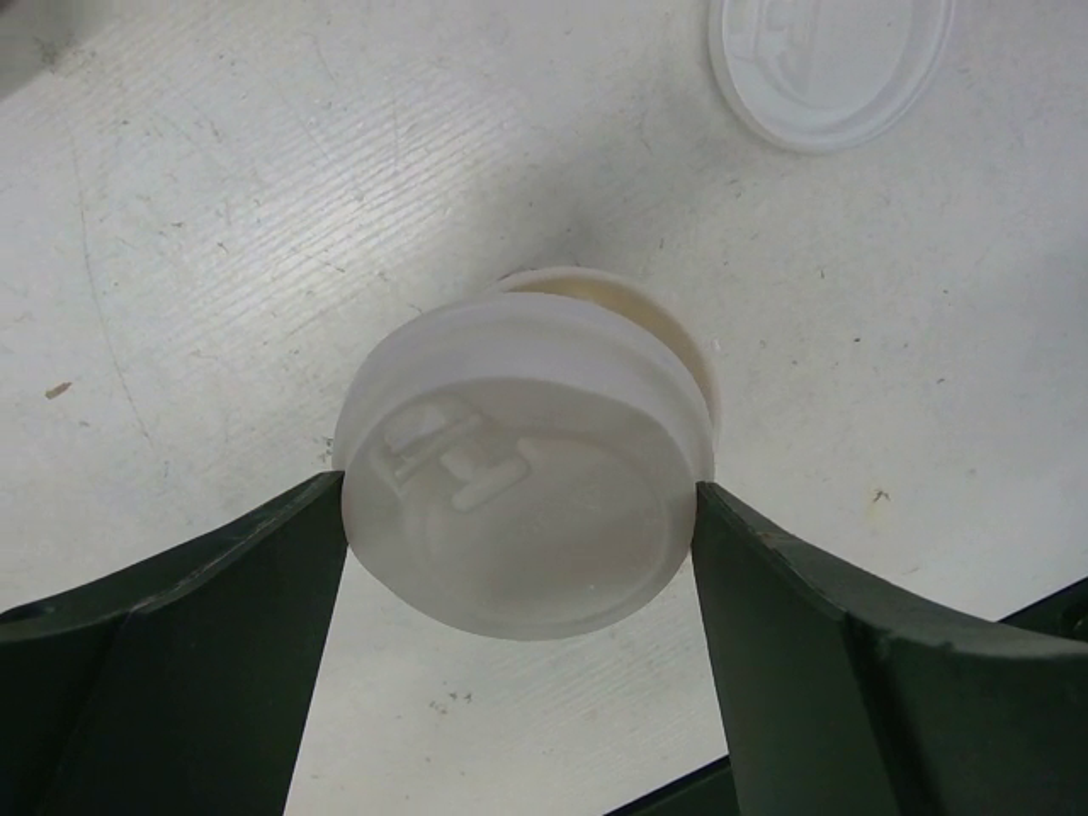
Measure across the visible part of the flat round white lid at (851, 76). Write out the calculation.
True span ≈ 8.2 cm
Edge pixels: (716, 76), (932, 76)
Span in the image = 932 - 716 = 216 px
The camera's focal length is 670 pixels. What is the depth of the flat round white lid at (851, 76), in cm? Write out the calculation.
Distance from the camera = focal length × true span / span in the image = 670 × 8.2 / 216 = 25.4 cm
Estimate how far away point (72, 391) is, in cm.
27.9
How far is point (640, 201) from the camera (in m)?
0.271
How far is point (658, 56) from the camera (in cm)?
25.4
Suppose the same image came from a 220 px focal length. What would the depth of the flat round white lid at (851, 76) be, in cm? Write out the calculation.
Distance from the camera = focal length × true span / span in the image = 220 × 8.2 / 216 = 8.4 cm
